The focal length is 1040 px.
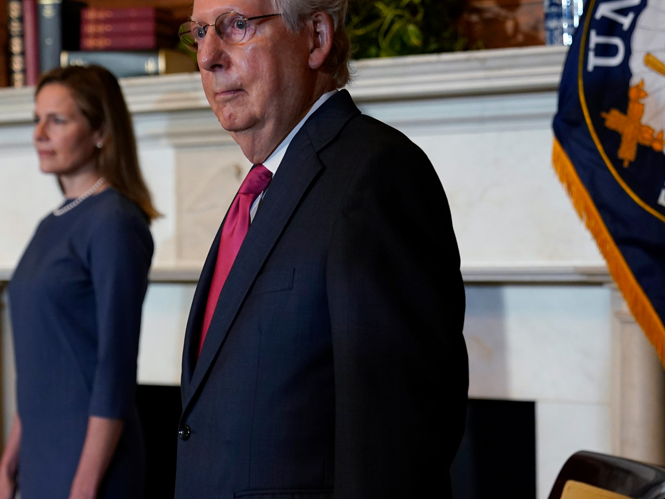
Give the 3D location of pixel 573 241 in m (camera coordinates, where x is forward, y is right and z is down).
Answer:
(2.72, 0.64, -0.02)

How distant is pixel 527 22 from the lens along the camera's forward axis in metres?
2.96

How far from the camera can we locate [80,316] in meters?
2.31

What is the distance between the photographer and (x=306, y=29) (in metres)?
1.37

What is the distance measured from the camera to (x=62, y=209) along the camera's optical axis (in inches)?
96.1

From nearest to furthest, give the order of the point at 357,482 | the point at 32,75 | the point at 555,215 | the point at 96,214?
the point at 357,482, the point at 96,214, the point at 555,215, the point at 32,75

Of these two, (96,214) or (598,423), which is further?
(598,423)

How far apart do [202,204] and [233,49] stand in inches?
72.6

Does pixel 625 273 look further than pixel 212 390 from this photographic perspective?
Yes

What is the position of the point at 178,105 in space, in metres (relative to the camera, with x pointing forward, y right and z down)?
(3.02, -0.45, -0.42)

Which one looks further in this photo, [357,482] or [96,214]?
[96,214]

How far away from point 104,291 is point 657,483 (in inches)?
48.4

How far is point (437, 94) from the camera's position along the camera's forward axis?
2.74 metres

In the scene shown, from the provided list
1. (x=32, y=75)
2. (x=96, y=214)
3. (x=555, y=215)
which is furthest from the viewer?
(x=32, y=75)

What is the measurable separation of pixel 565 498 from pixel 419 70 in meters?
1.34

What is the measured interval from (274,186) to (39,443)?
1.31m

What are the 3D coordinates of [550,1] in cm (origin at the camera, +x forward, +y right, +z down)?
(264, 56, -64)

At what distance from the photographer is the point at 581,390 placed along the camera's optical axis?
278 cm

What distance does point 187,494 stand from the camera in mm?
1325

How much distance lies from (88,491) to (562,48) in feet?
4.98

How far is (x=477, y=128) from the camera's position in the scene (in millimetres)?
2798

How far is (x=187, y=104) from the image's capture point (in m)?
3.01

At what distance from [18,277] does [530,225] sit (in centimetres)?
131
